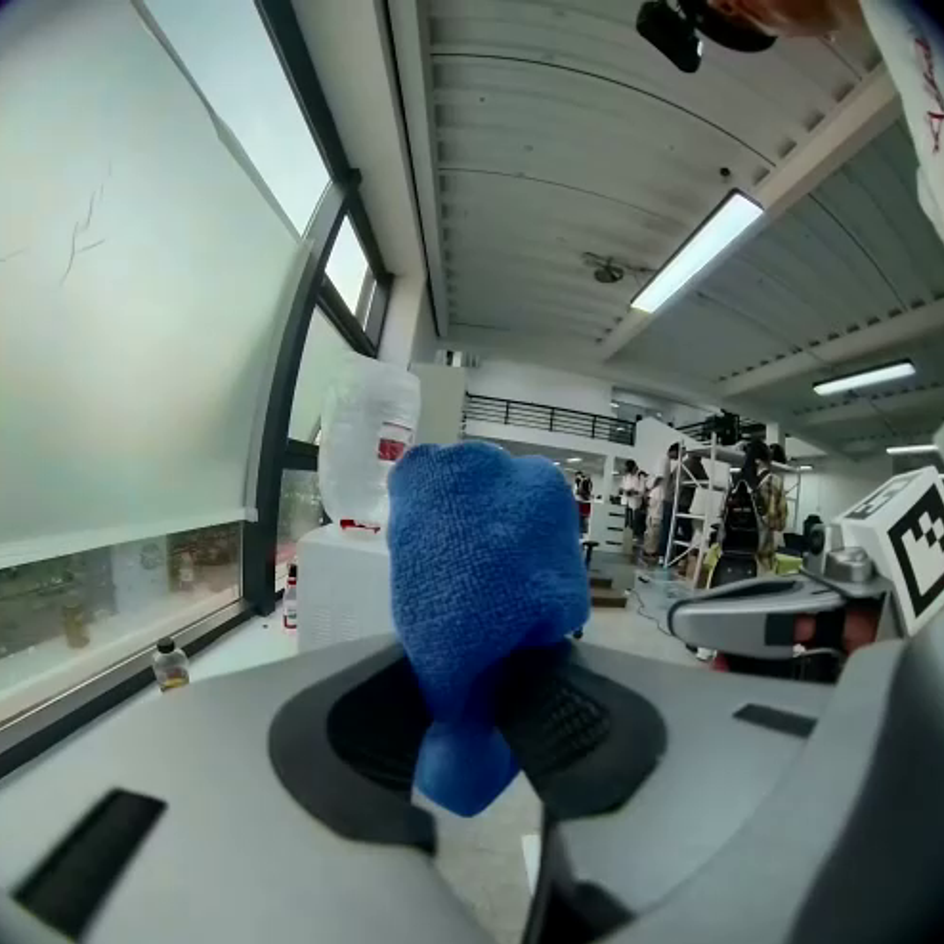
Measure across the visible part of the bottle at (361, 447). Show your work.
Real span ~ 39.6 cm
Edges: (344, 518), (383, 364)
Apparent span = sqrt((383 - 344)**2 + (518 - 364)**2) = 159 px
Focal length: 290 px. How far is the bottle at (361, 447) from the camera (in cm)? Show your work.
Distance = focal length * real span / apparent span = 290 * 39.6 / 159 = 72.2 cm
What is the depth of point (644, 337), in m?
2.672
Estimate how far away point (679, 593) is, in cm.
272.3
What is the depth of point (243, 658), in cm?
71.8
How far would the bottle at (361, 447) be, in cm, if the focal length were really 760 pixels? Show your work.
Distance = focal length * real span / apparent span = 760 * 39.6 / 159 = 189.3 cm
